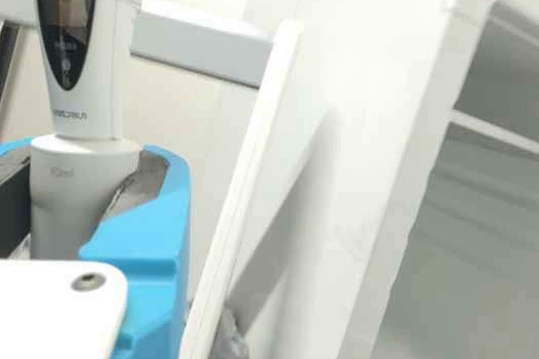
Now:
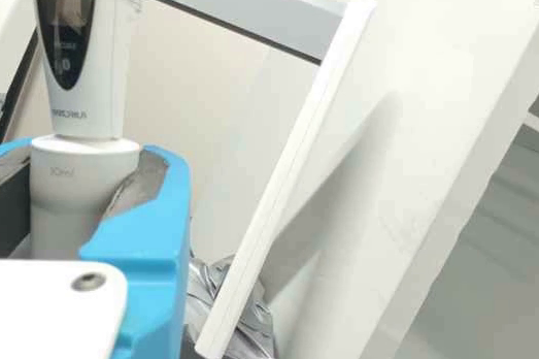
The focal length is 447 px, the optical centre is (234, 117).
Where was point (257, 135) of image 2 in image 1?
[219, 166]
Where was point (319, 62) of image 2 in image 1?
[259, 87]
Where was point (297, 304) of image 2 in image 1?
[271, 329]
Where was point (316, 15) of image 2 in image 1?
[250, 44]
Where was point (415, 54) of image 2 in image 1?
[347, 69]
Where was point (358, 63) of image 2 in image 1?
[300, 84]
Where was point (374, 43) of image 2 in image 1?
[312, 64]
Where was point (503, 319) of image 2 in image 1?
[478, 316]
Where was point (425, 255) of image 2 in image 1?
[379, 259]
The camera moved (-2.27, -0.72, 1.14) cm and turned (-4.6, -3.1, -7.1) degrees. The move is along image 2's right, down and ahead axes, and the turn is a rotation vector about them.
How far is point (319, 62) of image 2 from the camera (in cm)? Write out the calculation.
Same point in image 1: (259, 87)
Lens distortion: small
With the camera's turn undone = (259, 87) rotated by (4.6, 3.1, 7.1) degrees = (289, 55)
Disparity in x = 289 − 319 = -30 px
Pixels from centre = 289 − 234 = 55 px
Depth = (focal length × move right − pixels from centre × move ahead) ÷ disparity = (447 × (-2.27) − 55 × 1.14) ÷ (-30) = (-1014.69 − 62.7) ÷ (-30) = -1077.39 ÷ (-30) = 35.9 cm
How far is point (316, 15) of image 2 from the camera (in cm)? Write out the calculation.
Same point in image 1: (250, 44)
Lens distortion: small
With the camera's turn undone = (250, 44) rotated by (4.6, 3.1, 7.1) degrees = (286, 10)
Disparity in x = 286 − 316 = -30 px
Pixels from centre = 286 − 234 = 52 px
Depth = (focal length × move right − pixels from centre × move ahead) ÷ disparity = (447 × (-2.27) − 52 × 1.14) ÷ (-30) = (-1014.69 − 59.28) ÷ (-30) = -1073.97 ÷ (-30) = 35.8 cm
